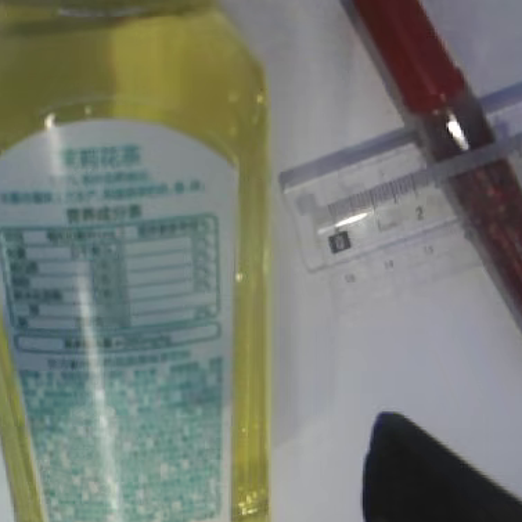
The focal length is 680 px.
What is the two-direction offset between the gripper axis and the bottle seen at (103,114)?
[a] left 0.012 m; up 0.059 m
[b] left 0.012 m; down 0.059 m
[a]
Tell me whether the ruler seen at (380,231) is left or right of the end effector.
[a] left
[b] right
[b]
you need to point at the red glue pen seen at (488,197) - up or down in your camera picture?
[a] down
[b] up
[b]
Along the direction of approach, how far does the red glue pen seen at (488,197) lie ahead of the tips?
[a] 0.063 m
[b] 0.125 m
[a]
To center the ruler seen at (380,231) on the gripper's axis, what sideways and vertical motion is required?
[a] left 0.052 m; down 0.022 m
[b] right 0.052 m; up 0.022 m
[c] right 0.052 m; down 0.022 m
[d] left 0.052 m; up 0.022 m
[b]
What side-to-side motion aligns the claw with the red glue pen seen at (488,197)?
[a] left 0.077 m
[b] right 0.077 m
[b]
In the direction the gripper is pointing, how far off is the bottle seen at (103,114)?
0.008 m
